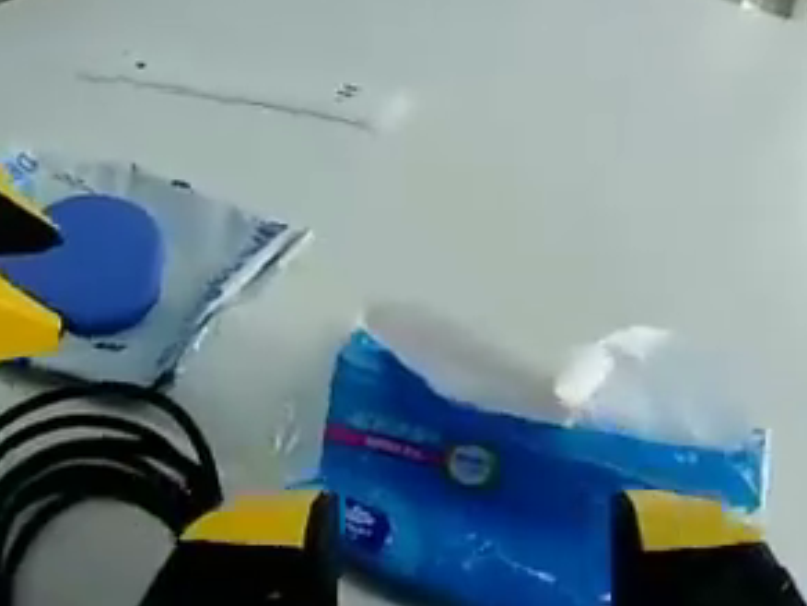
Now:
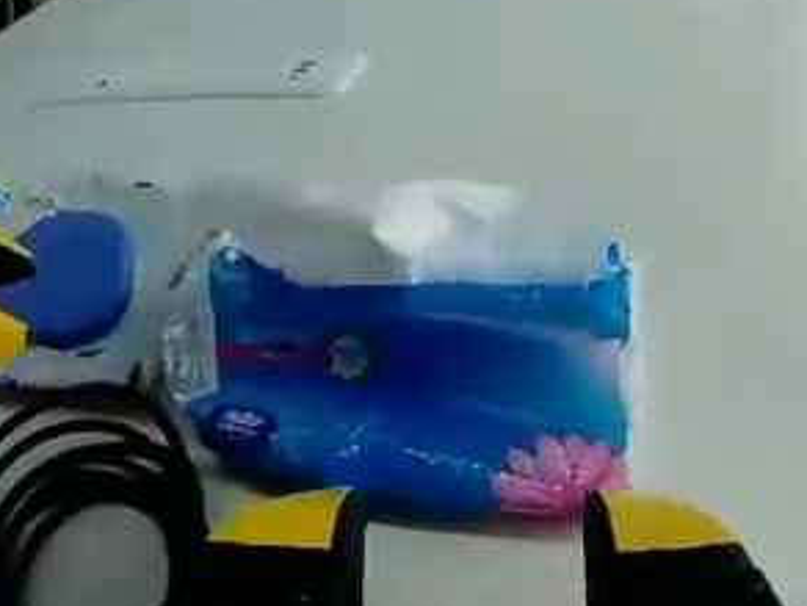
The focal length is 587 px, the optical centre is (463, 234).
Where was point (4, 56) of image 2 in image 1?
[37, 14]
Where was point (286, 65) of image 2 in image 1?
[329, 84]
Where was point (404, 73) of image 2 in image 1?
[445, 116]
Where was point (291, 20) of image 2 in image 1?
[336, 39]
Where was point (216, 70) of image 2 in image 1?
[258, 76]
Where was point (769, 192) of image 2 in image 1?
[776, 291]
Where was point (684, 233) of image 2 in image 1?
[695, 320]
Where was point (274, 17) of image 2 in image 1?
[320, 32]
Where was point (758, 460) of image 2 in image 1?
hidden
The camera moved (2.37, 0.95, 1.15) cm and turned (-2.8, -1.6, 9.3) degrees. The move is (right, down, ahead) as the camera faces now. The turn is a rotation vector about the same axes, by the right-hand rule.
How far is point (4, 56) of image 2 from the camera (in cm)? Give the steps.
Match in image 1: (37, 14)
Lens distortion: too large to triangulate
Depth ≈ 57.4 cm
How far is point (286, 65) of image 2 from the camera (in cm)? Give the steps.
Match in image 1: (329, 84)
Lens distortion: too large to triangulate
Depth ≈ 40.9 cm
